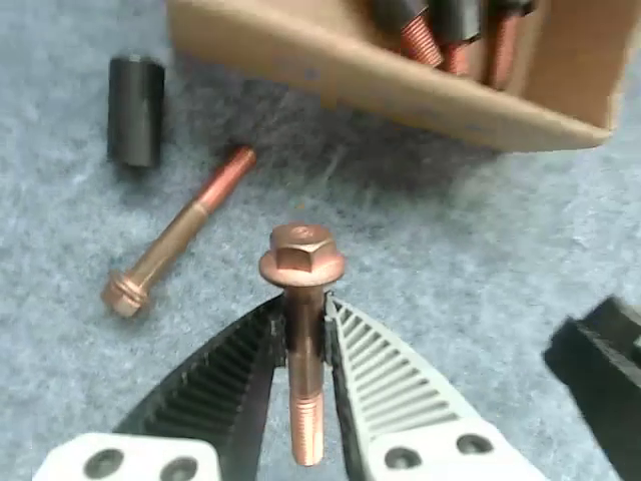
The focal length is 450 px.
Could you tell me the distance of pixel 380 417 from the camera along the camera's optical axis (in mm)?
86

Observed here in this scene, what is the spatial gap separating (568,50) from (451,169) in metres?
0.065

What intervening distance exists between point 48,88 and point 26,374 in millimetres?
103

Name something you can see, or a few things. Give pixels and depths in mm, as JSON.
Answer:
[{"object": "bolt", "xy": [301, 256], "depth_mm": 104}]

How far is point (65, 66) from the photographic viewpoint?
157 mm

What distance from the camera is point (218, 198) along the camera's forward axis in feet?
0.561

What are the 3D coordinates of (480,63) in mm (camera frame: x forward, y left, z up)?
(196, -69, 76)

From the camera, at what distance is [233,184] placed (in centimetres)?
17.3

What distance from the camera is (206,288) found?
0.180 meters

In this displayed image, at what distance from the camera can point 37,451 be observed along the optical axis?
16.9 centimetres

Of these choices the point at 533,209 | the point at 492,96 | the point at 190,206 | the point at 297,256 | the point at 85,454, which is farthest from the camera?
the point at 533,209

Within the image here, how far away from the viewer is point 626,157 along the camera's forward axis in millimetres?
228

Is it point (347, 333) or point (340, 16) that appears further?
point (340, 16)

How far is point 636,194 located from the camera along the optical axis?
0.765 ft

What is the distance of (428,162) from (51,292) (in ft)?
0.521

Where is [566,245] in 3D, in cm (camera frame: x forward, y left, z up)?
(22.5, -12.2, -0.3)

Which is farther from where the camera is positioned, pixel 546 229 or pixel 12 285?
pixel 546 229

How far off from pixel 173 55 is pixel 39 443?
0.502 ft
